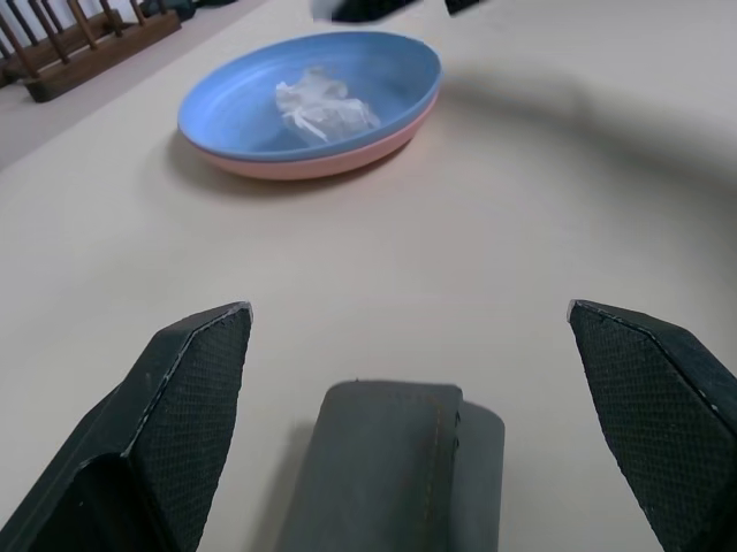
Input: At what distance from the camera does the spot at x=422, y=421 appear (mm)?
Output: 139 millimetres
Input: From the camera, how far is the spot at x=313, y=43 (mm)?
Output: 398 millimetres
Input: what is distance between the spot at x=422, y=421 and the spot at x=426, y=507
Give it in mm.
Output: 25 millimetres
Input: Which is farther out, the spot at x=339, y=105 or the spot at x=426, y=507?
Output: the spot at x=339, y=105
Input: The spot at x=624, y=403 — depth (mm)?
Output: 81 millimetres
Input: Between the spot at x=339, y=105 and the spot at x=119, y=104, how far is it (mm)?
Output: 281 millimetres
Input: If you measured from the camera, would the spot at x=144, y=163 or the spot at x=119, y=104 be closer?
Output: the spot at x=144, y=163
